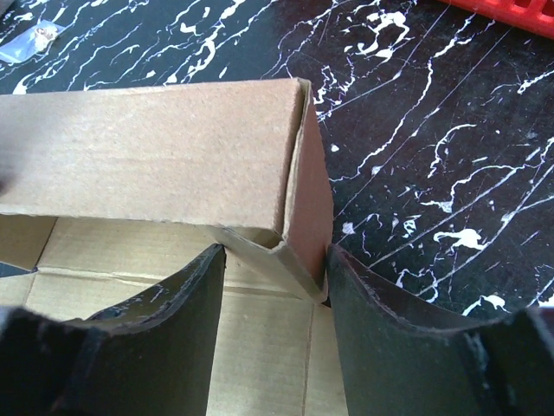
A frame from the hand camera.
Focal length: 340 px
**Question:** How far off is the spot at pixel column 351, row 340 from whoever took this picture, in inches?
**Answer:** 4.2 inches.

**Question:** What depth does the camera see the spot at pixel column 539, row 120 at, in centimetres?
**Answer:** 17.3 centimetres.

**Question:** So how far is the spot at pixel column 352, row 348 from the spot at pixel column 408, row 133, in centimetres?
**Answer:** 12.8 centimetres.

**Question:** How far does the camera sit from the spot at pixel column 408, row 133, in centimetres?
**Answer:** 18.6 centimetres.

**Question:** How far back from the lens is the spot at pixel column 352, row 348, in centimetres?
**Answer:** 10.3 centimetres.

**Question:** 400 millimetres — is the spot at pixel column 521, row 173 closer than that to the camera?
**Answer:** Yes.

